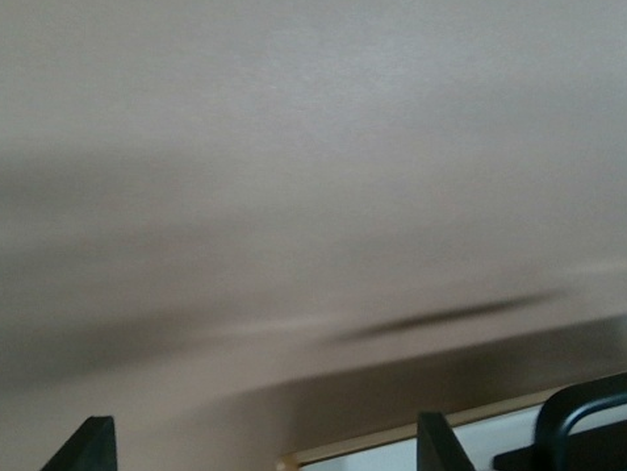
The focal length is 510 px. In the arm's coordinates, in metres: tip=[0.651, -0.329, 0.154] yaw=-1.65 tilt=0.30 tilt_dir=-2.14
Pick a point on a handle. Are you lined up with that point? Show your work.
Handle: pixel (573, 403)
Going straight down, the gripper lands at: (214, 276)
Error right in the picture ≈ 0.162 m
Error up in the picture ≈ -0.047 m
Picture right, in the arm's axes = (cos(yaw), sin(yaw)) = (cos(-1.65), sin(-1.65)) = (-0.079, -0.997)
Picture up, in the arm's axes = (-sin(yaw), cos(yaw)) = (0.997, -0.079)
Move = error right · picture right + error up · picture up = 0.162 · (-0.079, -0.997) + (-0.047) · (0.997, -0.079) = (-0.060, -0.158) m
Target = tip + move = (0.651, -0.329) + (-0.060, -0.158) = (0.591, -0.487) m
Distance to move = √((-0.060)² + (-0.158)²) = 0.169 m
Lined up (within 0.02 m)? 0.169 ≥ 0.02, so no
